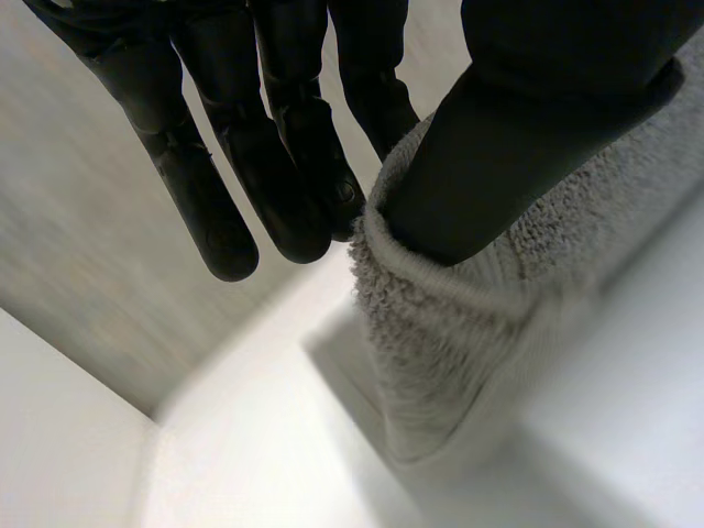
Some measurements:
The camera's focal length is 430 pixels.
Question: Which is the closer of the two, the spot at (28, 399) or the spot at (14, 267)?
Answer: Going with the spot at (28, 399).

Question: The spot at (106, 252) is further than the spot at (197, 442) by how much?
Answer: 10.9 centimeters.

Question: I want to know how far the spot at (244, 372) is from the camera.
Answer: About 53.4 centimeters from the camera.

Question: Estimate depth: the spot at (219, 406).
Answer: Depth: 50.6 centimeters.

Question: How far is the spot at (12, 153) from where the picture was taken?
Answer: Its depth is about 52.9 centimeters.

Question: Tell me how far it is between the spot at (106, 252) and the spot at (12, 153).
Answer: 15.7 centimeters

